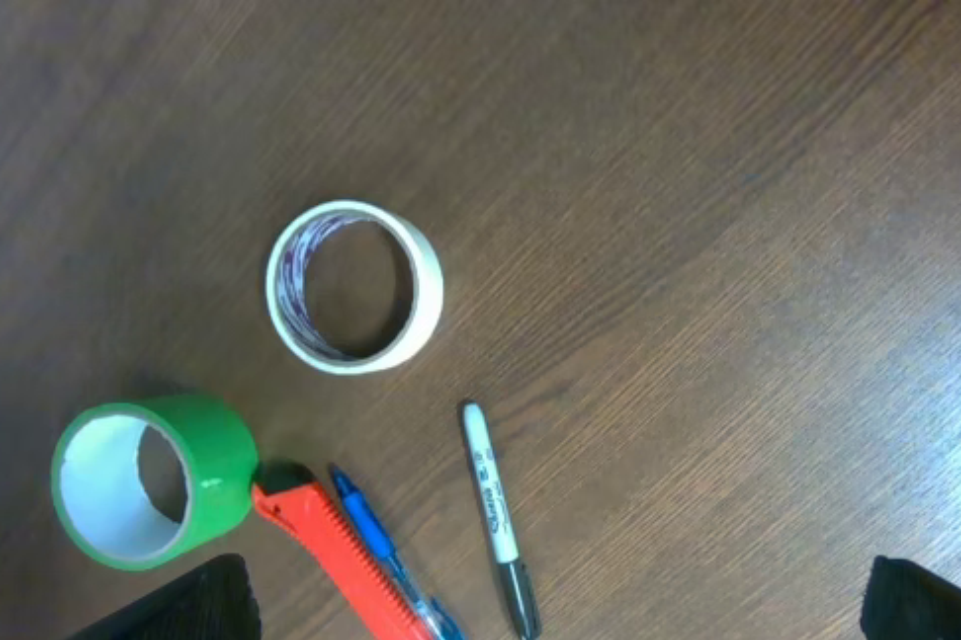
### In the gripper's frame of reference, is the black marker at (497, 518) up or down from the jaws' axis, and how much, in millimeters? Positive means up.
-152

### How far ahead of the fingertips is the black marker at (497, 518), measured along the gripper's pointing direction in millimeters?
204

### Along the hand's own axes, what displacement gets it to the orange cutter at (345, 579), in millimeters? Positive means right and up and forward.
[-125, -193, 201]

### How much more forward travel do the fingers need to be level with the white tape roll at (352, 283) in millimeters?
272

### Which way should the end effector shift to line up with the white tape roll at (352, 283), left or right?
left

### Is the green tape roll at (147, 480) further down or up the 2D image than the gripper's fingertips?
up

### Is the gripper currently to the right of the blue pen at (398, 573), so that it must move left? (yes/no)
yes

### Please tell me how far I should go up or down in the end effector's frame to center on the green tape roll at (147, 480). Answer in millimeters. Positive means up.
-161

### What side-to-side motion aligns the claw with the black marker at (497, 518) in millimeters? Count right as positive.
-38

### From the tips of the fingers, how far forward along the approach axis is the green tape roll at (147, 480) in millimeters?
248

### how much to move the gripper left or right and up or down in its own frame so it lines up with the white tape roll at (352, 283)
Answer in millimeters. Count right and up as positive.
[-122, -43]

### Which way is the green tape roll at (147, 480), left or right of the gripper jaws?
left

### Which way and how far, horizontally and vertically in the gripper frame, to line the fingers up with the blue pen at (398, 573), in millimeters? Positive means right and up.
[-95, -189]

